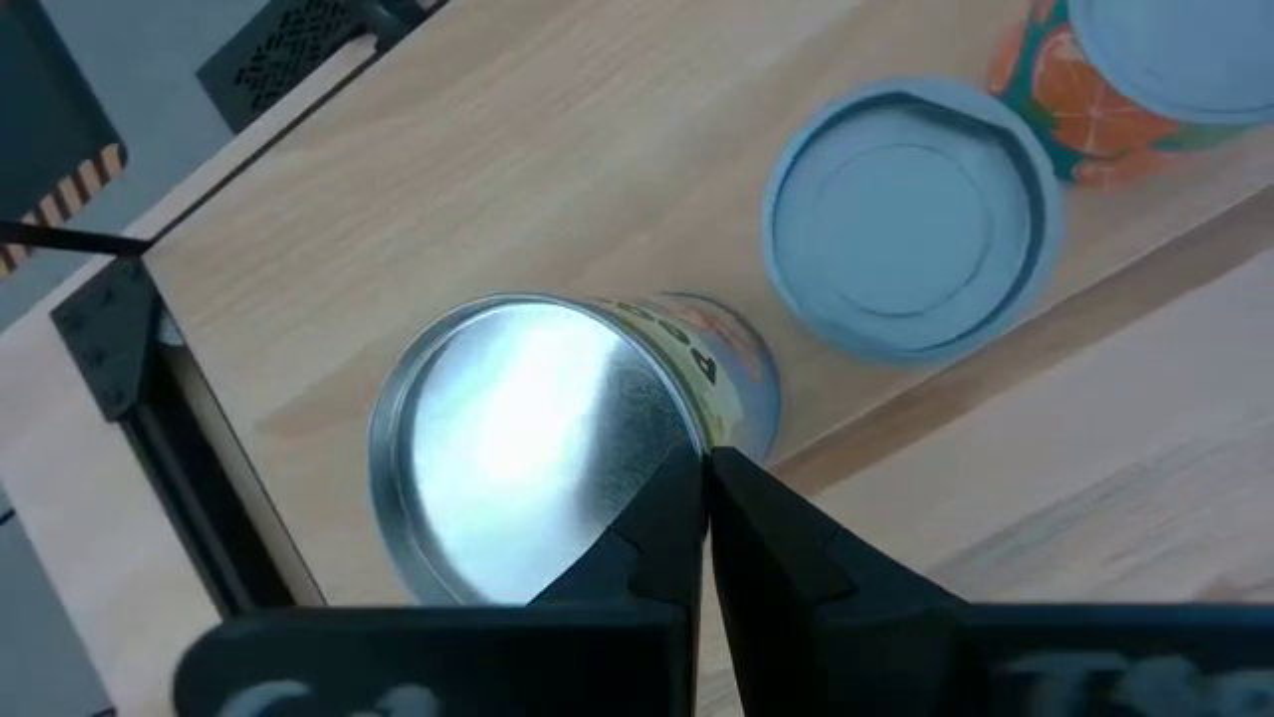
Prompt: Wider than 12 centimeters? I mean the blue-grey-topped can @ <912, 222>. Return a boolean.
Response: false

